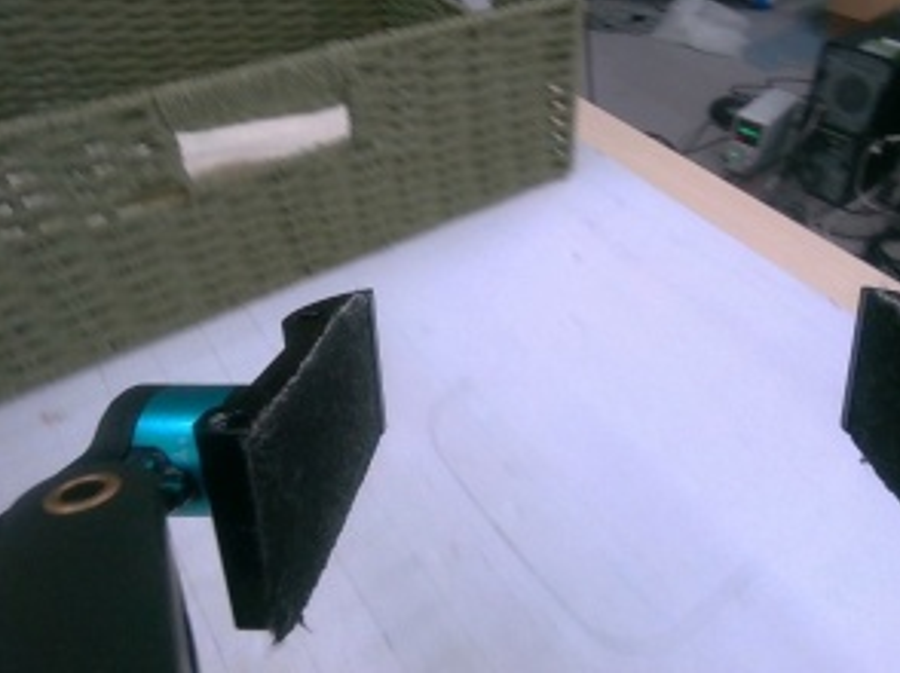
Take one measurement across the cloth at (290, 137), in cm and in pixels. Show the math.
True size: about 7.9 cm
Edge pixels: (182, 157), (351, 126)
Size in the image = sqrt((351 - 182)^2 + (157 - 126)^2) = 172 px
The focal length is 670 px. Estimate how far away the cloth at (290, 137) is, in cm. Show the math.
Depth = focal length * true size / size in the image = 670 * 7.9 / 172 = 30.8 cm
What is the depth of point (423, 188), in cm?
38.7
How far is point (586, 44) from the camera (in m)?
2.335
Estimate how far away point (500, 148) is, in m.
0.408
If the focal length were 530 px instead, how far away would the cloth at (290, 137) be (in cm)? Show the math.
Depth = focal length * true size / size in the image = 530 * 7.9 / 172 = 24.3 cm
